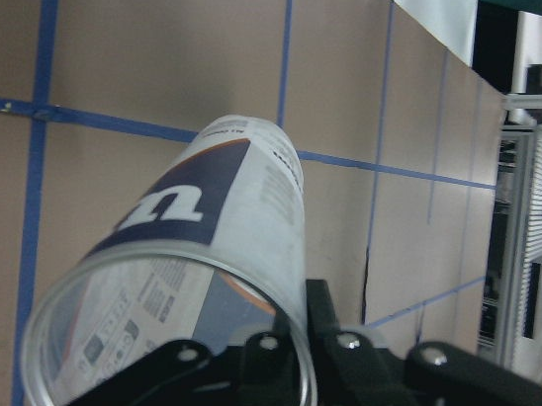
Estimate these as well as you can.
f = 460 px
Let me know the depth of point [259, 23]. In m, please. 0.421 m or so.
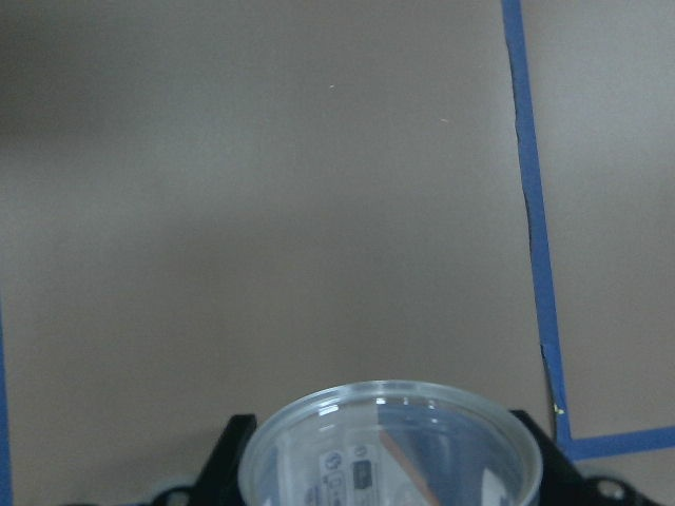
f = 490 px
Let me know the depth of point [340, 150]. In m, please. 0.227 m or so.
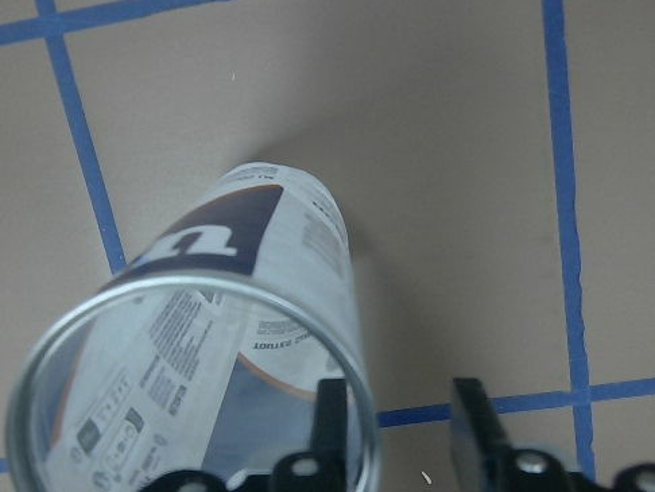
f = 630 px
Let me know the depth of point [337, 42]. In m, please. 0.308 m or so.
